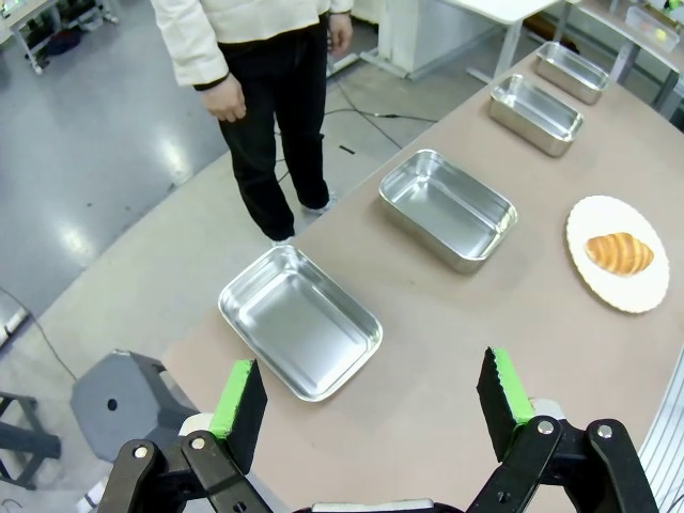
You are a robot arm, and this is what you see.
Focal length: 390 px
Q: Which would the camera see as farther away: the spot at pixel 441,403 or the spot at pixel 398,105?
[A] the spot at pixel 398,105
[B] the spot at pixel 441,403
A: [A]
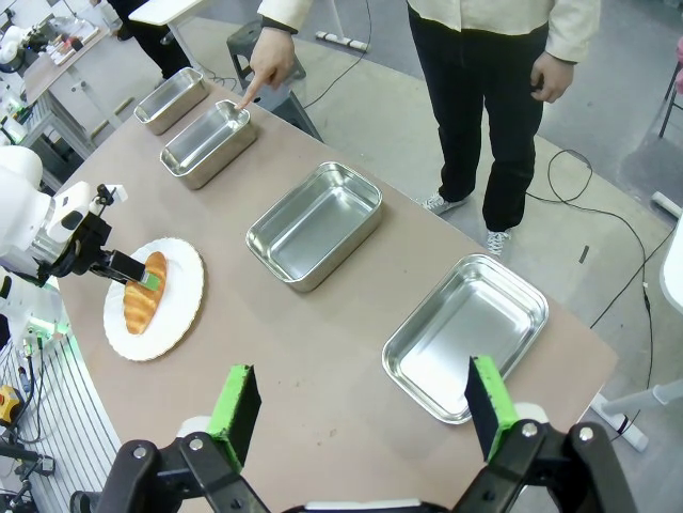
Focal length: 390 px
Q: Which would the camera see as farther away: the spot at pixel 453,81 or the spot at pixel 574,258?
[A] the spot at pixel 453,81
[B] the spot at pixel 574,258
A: [B]
